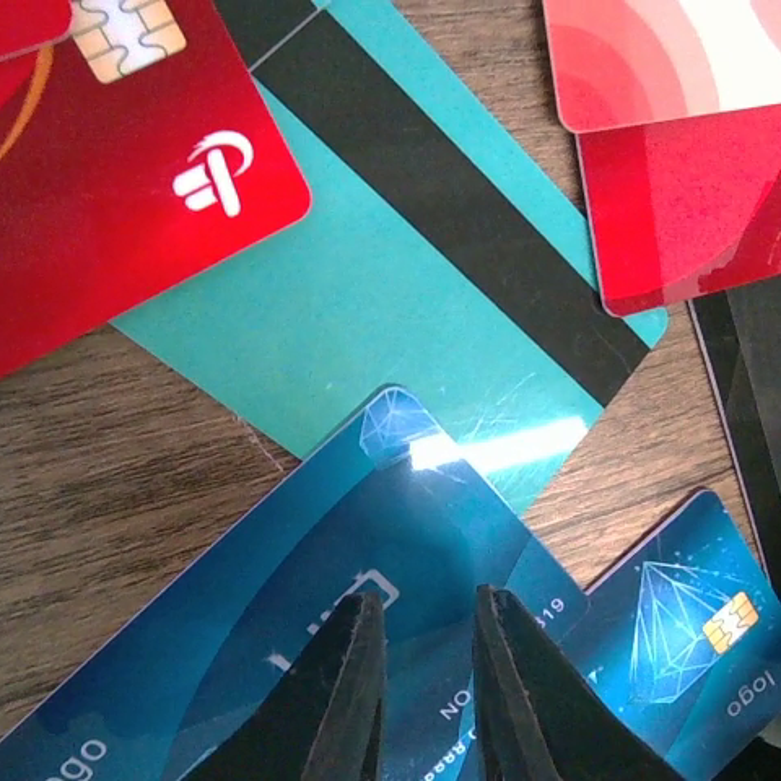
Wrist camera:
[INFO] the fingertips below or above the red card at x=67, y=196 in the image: below
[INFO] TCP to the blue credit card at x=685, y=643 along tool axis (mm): 16
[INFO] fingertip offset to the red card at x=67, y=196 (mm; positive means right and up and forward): (-42, 62, 4)
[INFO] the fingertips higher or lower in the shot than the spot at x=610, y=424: lower
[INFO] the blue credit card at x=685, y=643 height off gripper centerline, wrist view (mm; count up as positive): -20
